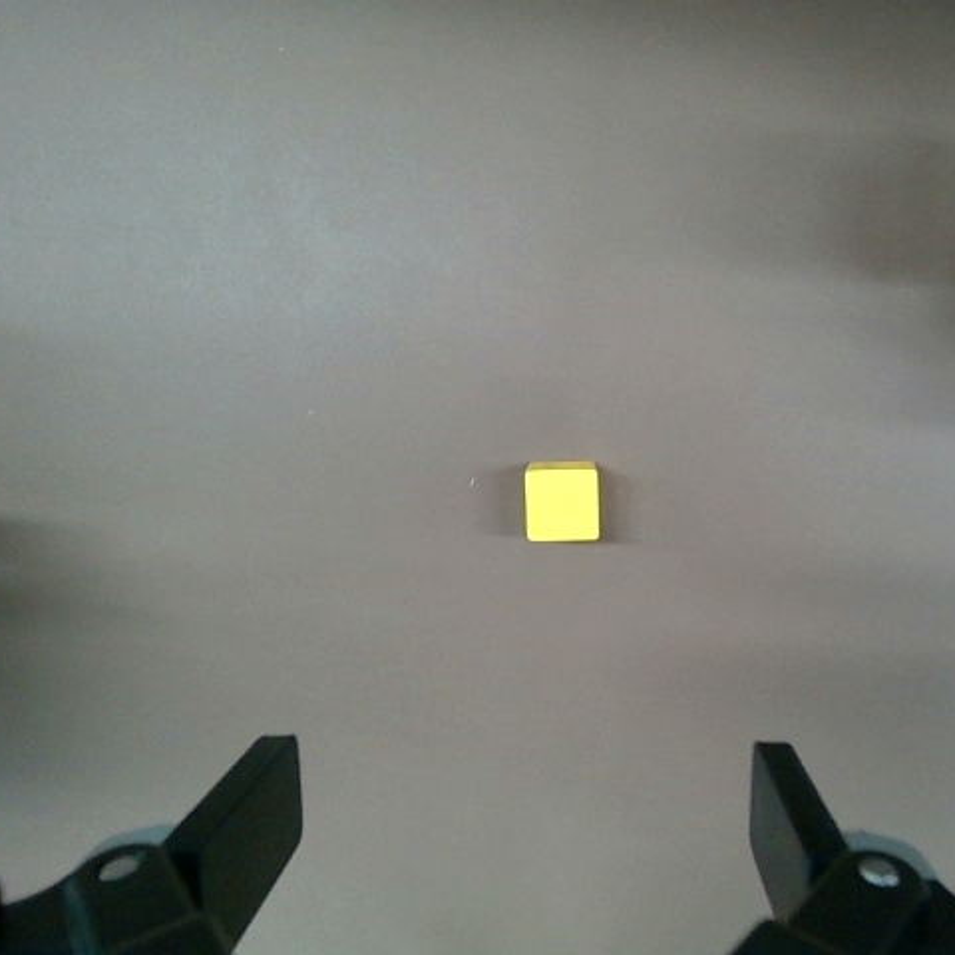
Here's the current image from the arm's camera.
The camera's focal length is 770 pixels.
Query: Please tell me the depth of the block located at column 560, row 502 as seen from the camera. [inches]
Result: around 20.8in
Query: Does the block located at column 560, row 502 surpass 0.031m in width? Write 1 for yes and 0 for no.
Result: 1
